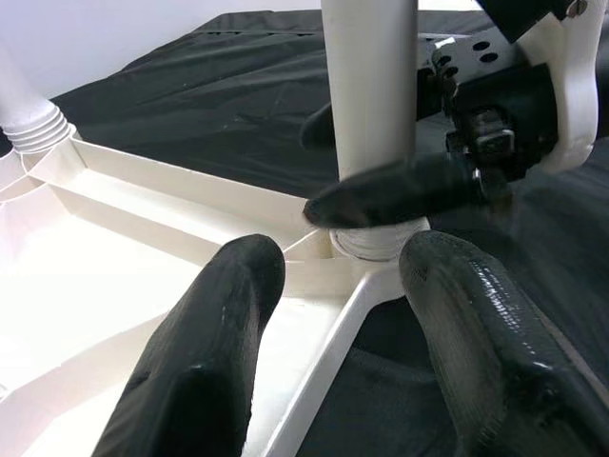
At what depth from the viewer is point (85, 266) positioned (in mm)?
279

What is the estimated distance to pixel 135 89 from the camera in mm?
551

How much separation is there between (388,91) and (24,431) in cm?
22.2

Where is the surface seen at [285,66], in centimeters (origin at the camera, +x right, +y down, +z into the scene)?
(-2.8, -20.3, 48.5)

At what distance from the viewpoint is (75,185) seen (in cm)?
36.0

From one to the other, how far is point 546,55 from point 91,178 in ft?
1.217

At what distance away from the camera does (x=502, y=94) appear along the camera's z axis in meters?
0.143

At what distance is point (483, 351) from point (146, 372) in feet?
0.174

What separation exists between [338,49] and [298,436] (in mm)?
160

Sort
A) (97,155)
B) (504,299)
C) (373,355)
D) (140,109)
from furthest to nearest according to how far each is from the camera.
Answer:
(140,109) > (97,155) > (373,355) > (504,299)

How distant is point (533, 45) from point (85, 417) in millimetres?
248

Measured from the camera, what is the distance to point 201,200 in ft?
0.977

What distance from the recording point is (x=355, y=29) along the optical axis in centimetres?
14.5

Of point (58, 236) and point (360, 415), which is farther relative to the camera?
point (58, 236)

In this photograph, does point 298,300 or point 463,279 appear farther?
point 298,300

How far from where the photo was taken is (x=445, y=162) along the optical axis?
14.7 cm

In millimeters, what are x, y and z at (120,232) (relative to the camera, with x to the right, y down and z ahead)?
(-145, 4, 297)

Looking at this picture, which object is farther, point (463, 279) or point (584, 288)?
point (584, 288)

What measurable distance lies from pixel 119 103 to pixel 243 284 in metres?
0.538

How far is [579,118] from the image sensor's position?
0.134 metres

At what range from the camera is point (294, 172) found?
0.302 metres

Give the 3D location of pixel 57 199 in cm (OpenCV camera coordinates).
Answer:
(-21.1, -2.4, 32.4)

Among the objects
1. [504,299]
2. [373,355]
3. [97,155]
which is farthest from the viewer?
[97,155]
